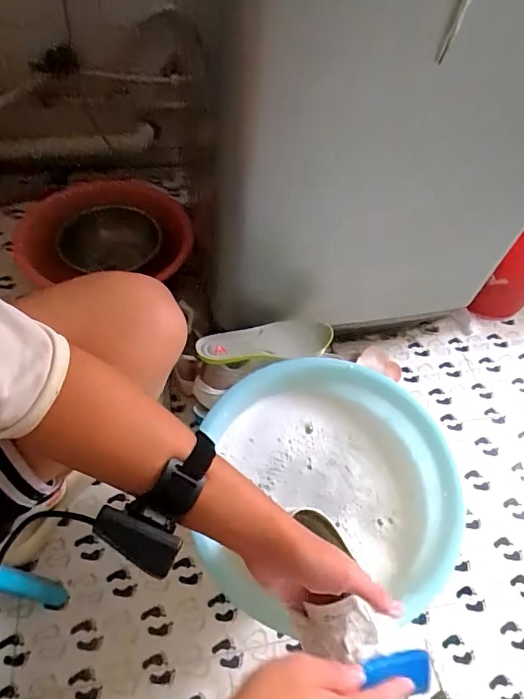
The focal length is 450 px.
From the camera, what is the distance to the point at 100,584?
2.332 ft

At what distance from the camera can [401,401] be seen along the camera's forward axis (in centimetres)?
63.4

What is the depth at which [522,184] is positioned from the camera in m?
0.696

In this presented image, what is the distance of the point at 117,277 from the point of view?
0.437 metres

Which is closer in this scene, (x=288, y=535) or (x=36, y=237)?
(x=288, y=535)

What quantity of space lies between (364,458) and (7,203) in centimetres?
103.9

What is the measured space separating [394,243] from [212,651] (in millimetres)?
722

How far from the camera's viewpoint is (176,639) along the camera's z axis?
0.684 metres

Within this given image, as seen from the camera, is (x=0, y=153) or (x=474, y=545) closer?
(x=474, y=545)

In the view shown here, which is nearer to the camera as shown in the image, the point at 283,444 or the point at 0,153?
the point at 283,444

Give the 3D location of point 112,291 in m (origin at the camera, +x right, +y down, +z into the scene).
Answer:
(-0.147, -0.057, 0.438)

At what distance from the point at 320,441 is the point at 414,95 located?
44.8 cm

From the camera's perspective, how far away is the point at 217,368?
29.12 inches

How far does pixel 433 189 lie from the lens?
0.685 meters

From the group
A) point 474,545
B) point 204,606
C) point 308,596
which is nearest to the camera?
point 308,596

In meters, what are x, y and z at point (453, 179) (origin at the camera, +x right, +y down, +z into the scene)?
(0.290, -0.258, 0.673)

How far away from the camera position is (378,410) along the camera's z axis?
2.123ft

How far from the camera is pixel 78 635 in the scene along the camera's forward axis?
0.674 metres

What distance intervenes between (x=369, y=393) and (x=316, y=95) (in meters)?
0.401

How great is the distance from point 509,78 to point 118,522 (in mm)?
625

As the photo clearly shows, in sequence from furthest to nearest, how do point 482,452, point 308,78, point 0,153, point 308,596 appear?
point 0,153 → point 482,452 → point 308,596 → point 308,78

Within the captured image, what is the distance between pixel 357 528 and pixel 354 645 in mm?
189

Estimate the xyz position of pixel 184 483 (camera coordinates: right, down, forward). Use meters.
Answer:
(-0.063, 0.108, 0.361)
